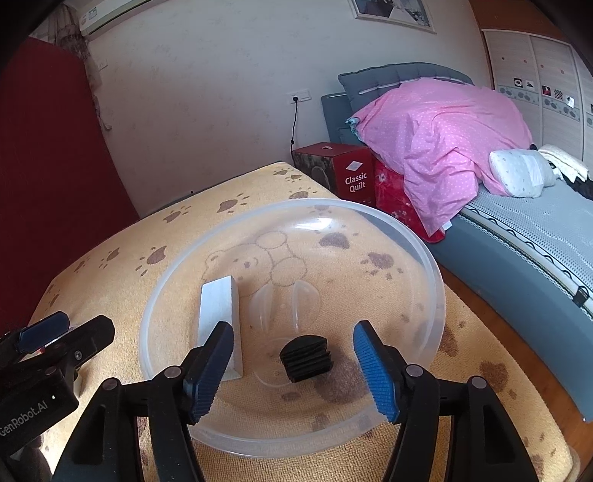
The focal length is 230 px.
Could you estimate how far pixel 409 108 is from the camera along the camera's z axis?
3.196 ft

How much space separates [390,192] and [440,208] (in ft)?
1.229

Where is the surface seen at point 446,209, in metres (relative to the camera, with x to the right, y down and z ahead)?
(0.661, -0.153, 0.882)

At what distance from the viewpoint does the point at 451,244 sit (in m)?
0.922

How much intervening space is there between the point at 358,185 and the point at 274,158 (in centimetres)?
65.8

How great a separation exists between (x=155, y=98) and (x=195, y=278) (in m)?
1.596

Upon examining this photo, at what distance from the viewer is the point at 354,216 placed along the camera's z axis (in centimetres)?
22.5

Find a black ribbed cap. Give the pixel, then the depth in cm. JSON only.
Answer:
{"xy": [306, 358], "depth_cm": 12.0}

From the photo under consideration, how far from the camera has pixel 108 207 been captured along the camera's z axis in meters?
0.999

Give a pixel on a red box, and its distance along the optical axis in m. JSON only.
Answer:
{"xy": [342, 171], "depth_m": 1.250}

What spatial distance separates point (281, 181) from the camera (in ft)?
1.351

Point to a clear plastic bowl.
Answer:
(437, 300)

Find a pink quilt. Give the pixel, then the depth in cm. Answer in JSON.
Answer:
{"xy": [437, 141], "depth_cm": 82.0}

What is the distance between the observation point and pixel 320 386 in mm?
120

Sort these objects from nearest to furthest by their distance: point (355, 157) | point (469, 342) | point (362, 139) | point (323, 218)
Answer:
point (469, 342)
point (323, 218)
point (355, 157)
point (362, 139)

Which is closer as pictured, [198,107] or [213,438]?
[213,438]

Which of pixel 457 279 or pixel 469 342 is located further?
pixel 457 279

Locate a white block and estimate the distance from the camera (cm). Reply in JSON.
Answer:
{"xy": [217, 312], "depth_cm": 16.6}

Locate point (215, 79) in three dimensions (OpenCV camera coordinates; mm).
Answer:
(-530, -1105, 1240)

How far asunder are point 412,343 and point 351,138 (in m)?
1.563

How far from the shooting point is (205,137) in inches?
55.22

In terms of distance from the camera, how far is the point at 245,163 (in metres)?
1.576
